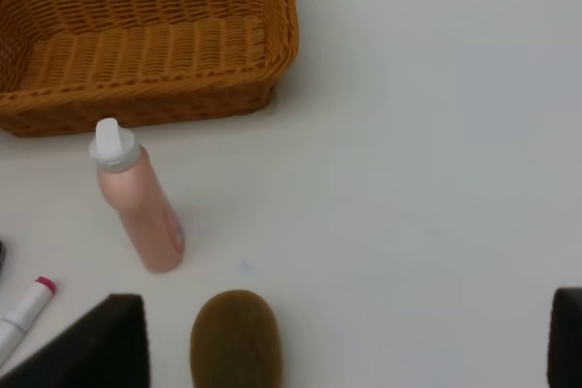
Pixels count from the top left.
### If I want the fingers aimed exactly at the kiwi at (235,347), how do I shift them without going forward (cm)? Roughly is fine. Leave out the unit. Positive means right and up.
[-6, -16]

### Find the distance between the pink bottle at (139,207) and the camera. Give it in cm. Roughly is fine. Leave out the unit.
39

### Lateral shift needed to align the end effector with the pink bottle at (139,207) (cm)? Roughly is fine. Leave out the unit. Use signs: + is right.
-12

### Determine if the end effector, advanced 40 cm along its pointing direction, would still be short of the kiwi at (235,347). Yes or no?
No

